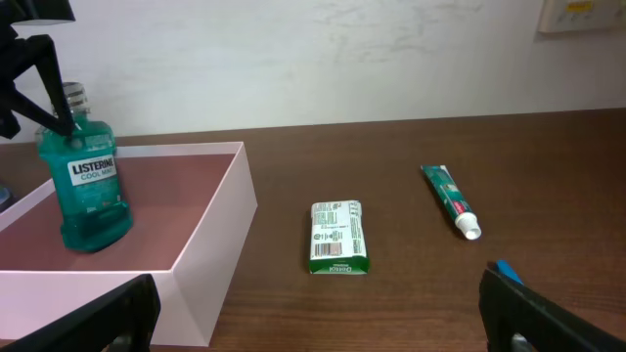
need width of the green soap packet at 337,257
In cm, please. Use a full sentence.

Width-wise, the green soap packet at 337,257 comes in at 5 cm.

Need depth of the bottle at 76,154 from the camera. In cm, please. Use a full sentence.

Seen from the camera, the bottle at 76,154 lies at a depth of 30 cm.

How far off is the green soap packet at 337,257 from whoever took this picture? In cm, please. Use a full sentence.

As far as I can tell, the green soap packet at 337,257 is 29 cm from the camera.

